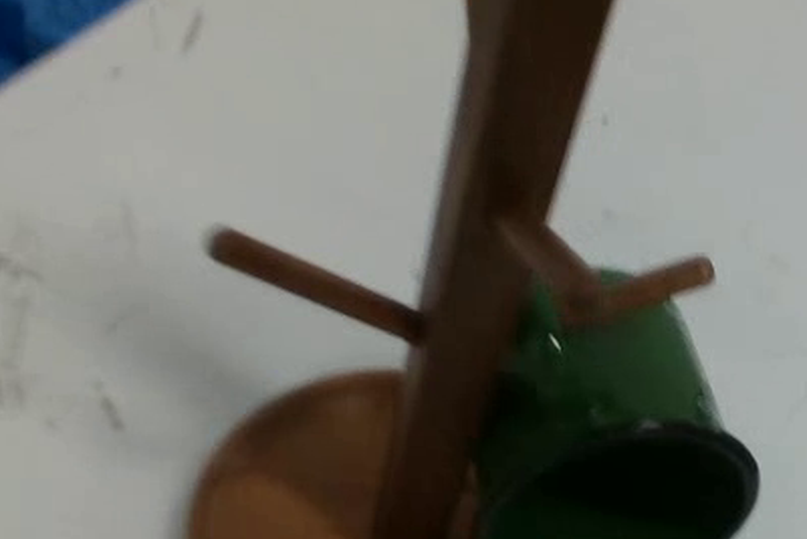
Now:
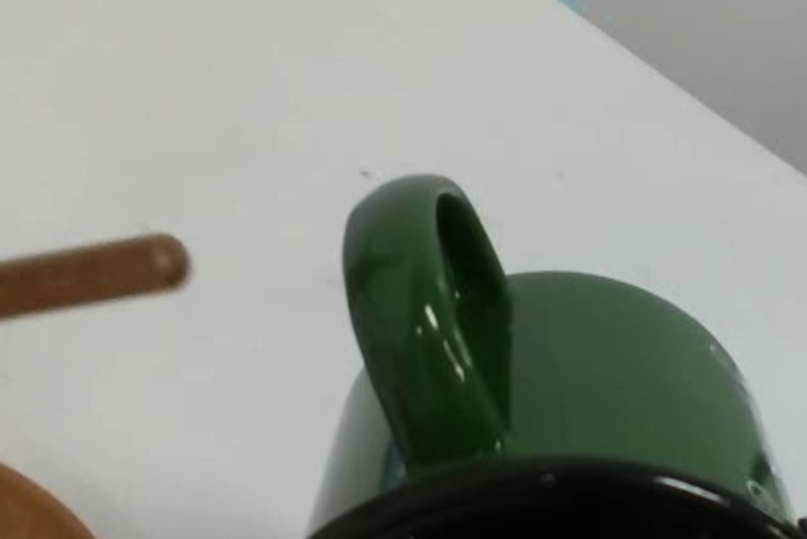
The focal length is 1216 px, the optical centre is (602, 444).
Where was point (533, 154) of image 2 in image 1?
[724, 99]
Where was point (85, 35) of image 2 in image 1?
[395, 68]
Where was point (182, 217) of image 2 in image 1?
hidden
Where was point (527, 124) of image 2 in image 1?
[712, 72]
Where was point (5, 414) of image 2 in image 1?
hidden
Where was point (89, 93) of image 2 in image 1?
[416, 119]
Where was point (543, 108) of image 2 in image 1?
[720, 54]
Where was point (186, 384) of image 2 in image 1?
hidden
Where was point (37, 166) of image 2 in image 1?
[407, 187]
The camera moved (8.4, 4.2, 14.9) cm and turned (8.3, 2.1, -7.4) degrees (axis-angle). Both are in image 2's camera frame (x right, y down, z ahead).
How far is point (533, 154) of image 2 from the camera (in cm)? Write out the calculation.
In image 1: (724, 99)
Lens distortion: small
Without the rotation = (724, 99) rotated by (-8.3, -2.1, 7.4) degrees = (707, 298)
Parallax in x = 707 - 533 = 174 px
Pixels from centre = 707 - 602 = 105 px
Depth = (focal length × move right - pixels from centre × move ahead) / parallax = (1216 × 8.4 - 105 × 14.9) / 174 = (10214.4 - 1564.5) / 174 = 8649.9 / 174 = 49.7 cm
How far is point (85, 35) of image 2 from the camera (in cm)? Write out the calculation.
In image 1: (395, 68)
Lens distortion: small
Without the rotation = (395, 68) rotated by (-8.3, -2.1, 7.4) degrees = (395, 227)
Parallax in x = 395 - 85 = 310 px
Pixels from centre = 395 - 602 = -207 px
Depth = (focal length × move right - pixels from centre × move ahead) / parallax = (1216 × 8.4 - (-207) × 14.9) / 310 = (10214.4 - (-3084.3)) / 310 = 13298.7 / 310 = 42.9 cm
